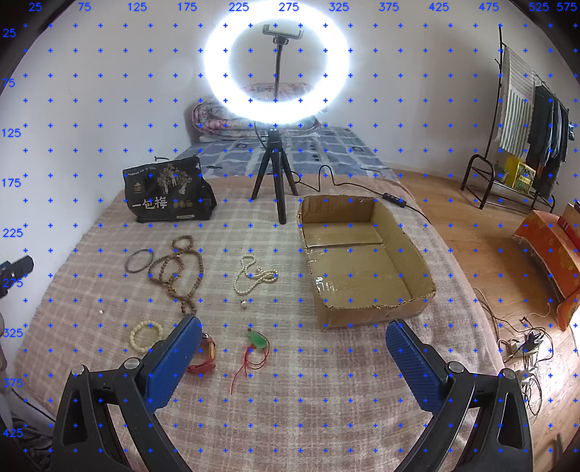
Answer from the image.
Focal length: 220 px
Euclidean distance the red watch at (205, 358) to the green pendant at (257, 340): 7.6 cm.
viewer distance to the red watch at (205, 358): 25.3 cm.
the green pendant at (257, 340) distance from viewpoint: 27.5 cm.
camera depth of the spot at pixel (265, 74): 120.4 cm.
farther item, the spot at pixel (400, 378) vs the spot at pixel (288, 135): The spot at pixel (288, 135).
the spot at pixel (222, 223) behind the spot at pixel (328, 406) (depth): 26.4 cm.
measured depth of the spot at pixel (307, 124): 109.0 cm.
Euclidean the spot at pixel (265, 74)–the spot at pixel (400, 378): 175.0 cm.
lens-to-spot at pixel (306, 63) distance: 114.7 cm.
